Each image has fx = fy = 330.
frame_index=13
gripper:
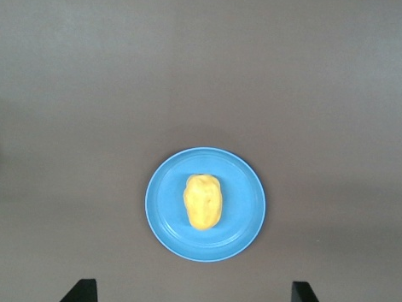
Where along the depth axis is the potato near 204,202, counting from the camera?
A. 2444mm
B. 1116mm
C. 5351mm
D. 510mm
D. 510mm
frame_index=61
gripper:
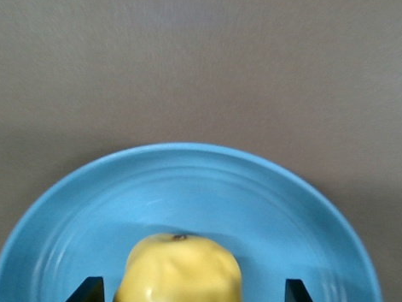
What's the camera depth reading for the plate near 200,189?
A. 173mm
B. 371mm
A. 173mm
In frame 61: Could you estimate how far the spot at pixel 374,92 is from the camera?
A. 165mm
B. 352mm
A. 165mm
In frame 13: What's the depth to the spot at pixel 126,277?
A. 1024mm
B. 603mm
B. 603mm
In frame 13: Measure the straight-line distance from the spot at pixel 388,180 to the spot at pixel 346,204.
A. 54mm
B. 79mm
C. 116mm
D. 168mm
B. 79mm
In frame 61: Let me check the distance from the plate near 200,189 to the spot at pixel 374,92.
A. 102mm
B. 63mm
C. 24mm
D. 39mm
A. 102mm
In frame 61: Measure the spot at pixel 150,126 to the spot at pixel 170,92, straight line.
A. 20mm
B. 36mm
A. 20mm
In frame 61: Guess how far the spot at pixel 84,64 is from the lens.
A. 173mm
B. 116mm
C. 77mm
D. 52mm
A. 173mm
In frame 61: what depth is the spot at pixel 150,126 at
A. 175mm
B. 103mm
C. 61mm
A. 175mm
